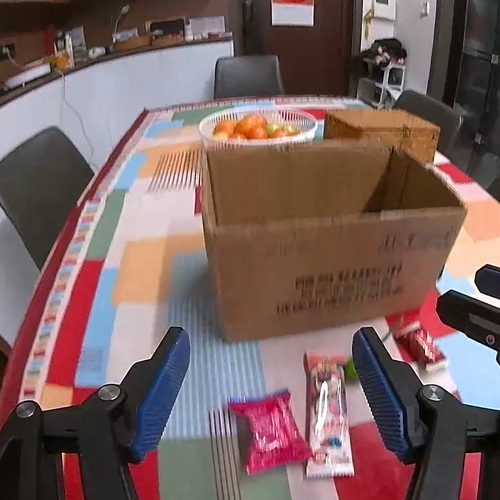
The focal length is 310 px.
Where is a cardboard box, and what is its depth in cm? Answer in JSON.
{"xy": [334, 232], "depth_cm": 22.5}
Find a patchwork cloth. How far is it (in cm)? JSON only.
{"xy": [133, 275], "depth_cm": 38.6}
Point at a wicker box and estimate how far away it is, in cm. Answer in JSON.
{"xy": [404, 130], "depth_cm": 58.3}
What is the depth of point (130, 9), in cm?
147.5
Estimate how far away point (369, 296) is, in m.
0.29
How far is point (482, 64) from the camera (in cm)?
122.2
